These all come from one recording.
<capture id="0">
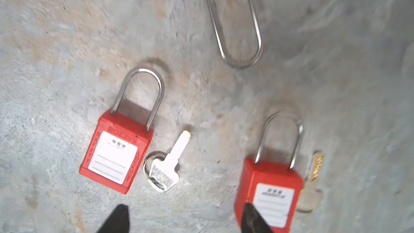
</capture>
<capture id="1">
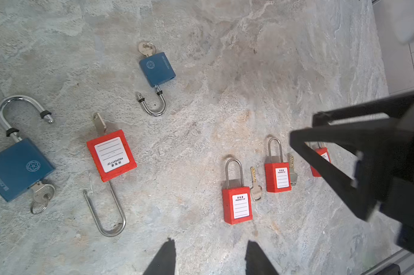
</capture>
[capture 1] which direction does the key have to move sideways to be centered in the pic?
left

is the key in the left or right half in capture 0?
right

